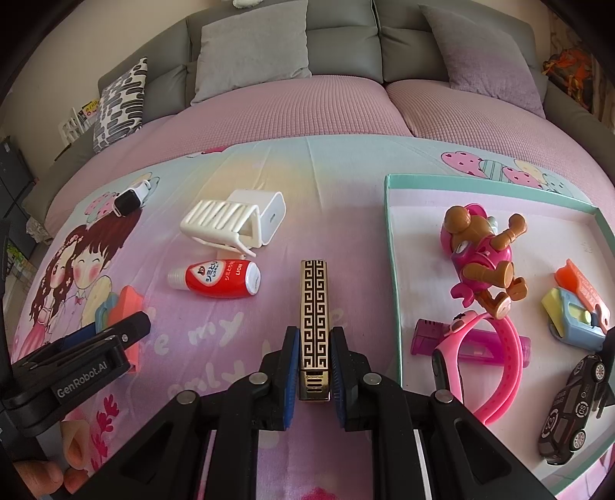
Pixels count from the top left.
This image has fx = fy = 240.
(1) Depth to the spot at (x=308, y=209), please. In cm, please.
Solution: In this image, the depth of the spot at (x=308, y=209) is roughly 18.8 centimeters.
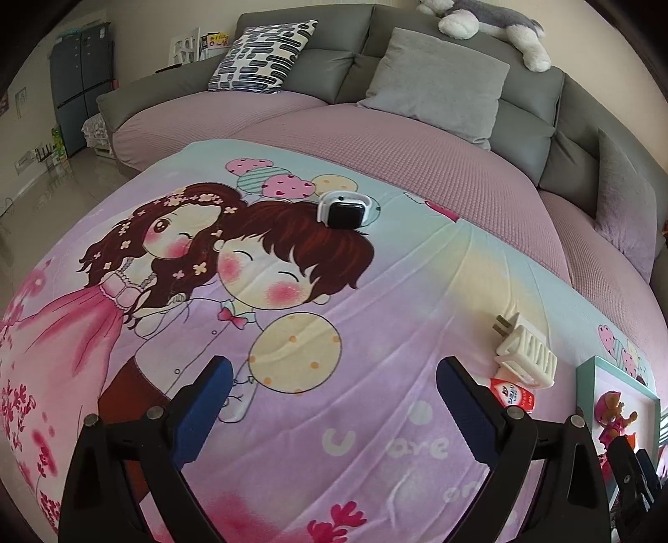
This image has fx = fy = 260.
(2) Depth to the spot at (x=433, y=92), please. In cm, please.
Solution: In this image, the depth of the spot at (x=433, y=92) is roughly 51.6 centimeters.
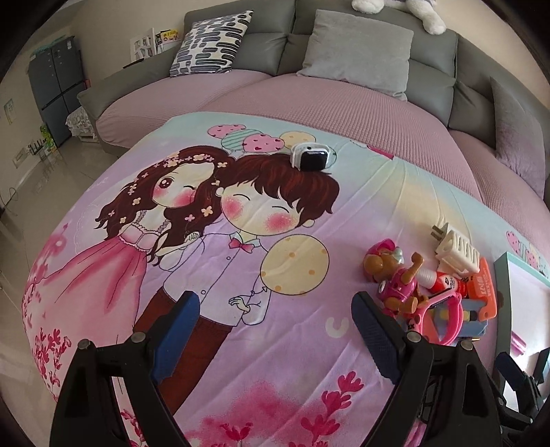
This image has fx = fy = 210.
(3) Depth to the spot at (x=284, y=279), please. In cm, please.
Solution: In this image, the depth of the spot at (x=284, y=279) is roughly 18.7 centimeters.
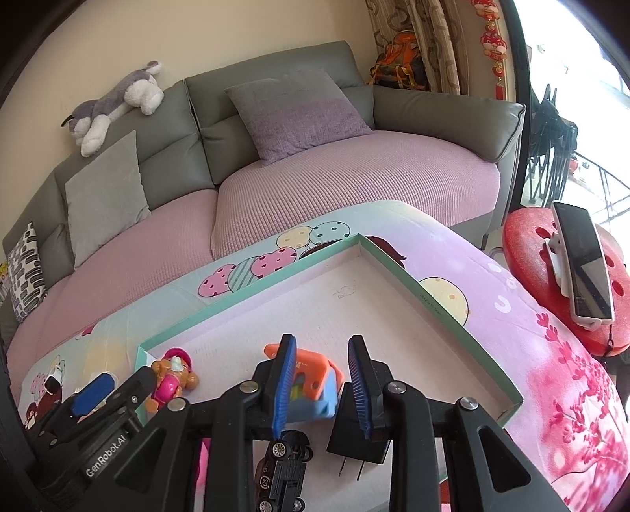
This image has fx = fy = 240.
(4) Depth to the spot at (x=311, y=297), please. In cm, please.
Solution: In this image, the depth of the spot at (x=311, y=297) is roughly 24.8 centimeters.
